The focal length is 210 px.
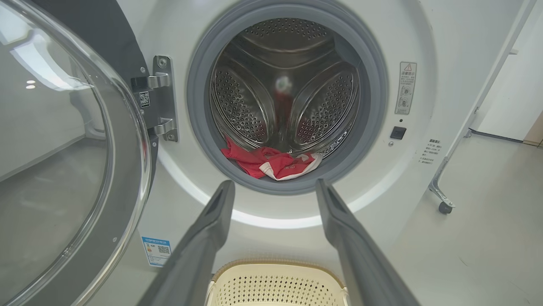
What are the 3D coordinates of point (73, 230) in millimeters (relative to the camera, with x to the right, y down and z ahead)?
(-206, 68, 205)

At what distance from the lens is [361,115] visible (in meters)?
0.347

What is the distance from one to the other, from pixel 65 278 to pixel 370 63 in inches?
16.54

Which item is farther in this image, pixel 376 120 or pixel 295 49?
pixel 295 49

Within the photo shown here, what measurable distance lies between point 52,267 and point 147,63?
27.3 cm

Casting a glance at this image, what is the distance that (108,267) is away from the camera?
0.178m

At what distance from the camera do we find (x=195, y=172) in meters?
0.394

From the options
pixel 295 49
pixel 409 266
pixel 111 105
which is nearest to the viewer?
pixel 111 105

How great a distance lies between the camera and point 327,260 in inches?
18.95

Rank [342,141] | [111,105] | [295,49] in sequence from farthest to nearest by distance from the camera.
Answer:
[295,49] → [342,141] → [111,105]

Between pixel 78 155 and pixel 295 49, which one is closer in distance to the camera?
pixel 78 155

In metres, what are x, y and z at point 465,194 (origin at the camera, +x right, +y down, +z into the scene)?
(1.108, 0.176, 1.162)

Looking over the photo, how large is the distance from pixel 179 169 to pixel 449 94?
458 mm

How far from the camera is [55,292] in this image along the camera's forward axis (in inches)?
6.45

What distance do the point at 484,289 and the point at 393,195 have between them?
61.7 cm

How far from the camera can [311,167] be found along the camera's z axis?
418mm

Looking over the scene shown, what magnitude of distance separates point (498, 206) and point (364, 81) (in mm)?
1414

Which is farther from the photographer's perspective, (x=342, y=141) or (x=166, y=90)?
(x=342, y=141)

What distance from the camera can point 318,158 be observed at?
42.4 cm

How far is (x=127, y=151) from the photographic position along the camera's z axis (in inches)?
8.13

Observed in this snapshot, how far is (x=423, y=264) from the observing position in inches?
27.03

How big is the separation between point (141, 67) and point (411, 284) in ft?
2.707

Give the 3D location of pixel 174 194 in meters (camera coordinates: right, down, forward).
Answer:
(-0.187, 0.059, 0.396)
